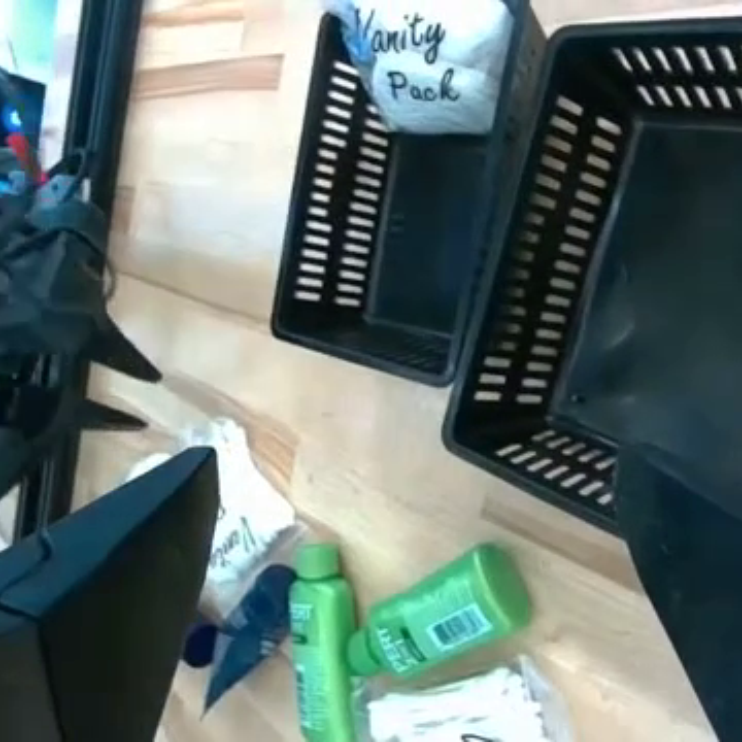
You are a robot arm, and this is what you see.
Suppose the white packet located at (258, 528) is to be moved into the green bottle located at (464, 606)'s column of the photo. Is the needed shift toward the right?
Yes.
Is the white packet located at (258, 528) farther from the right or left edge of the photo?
Right.
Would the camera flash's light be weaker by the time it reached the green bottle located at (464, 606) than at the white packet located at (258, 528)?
No.
